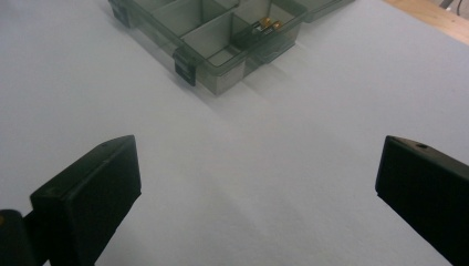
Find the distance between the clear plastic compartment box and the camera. The depth is 25.3 centimeters.
